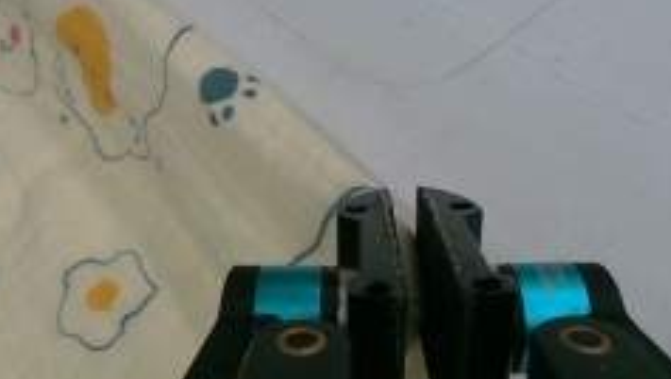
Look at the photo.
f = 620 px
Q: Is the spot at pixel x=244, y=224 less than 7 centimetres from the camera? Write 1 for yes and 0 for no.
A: 0
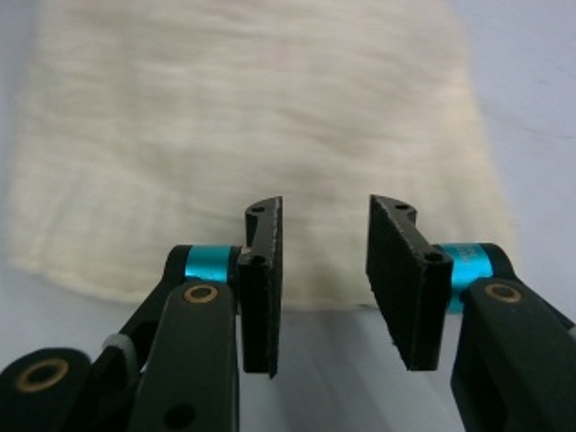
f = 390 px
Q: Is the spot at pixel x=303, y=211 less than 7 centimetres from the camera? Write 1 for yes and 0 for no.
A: 0
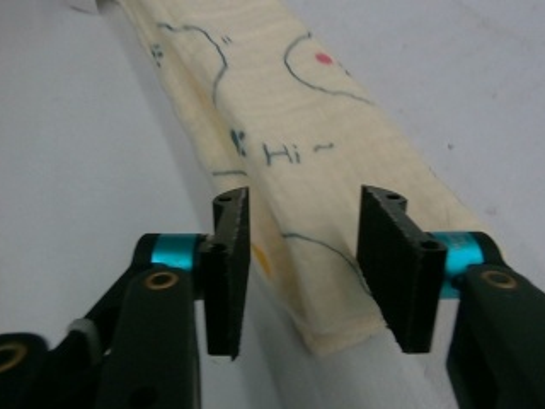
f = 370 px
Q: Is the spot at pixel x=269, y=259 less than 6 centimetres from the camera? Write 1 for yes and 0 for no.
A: 0
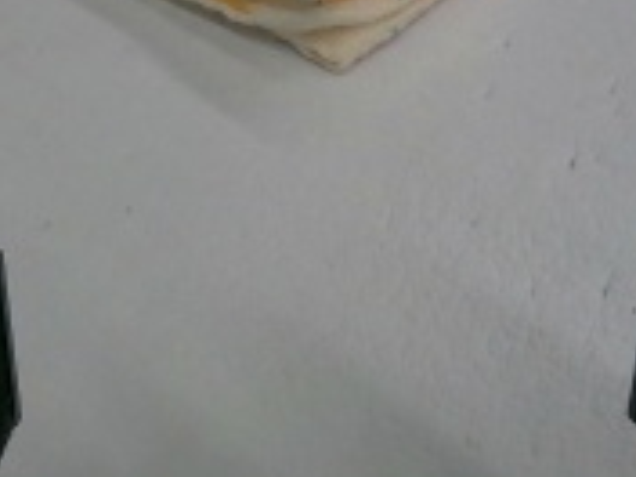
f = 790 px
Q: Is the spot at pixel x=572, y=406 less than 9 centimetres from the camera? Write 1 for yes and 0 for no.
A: 0
